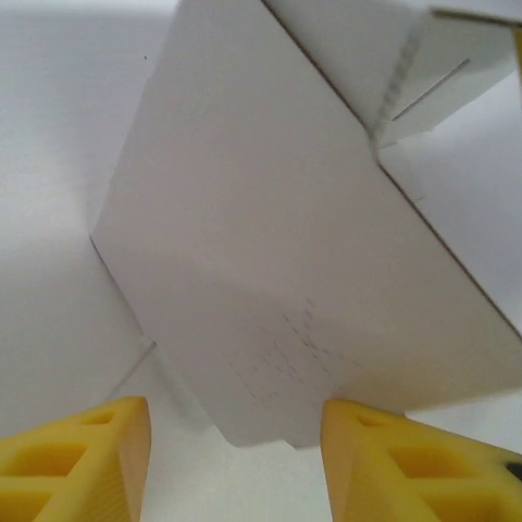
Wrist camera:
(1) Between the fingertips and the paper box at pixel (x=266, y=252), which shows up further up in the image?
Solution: The paper box at pixel (x=266, y=252)
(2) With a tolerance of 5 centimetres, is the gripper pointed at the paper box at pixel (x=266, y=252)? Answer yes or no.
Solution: Yes
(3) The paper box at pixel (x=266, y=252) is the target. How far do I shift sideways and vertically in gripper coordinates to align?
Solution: Right by 0.4 centimetres and up by 3.6 centimetres
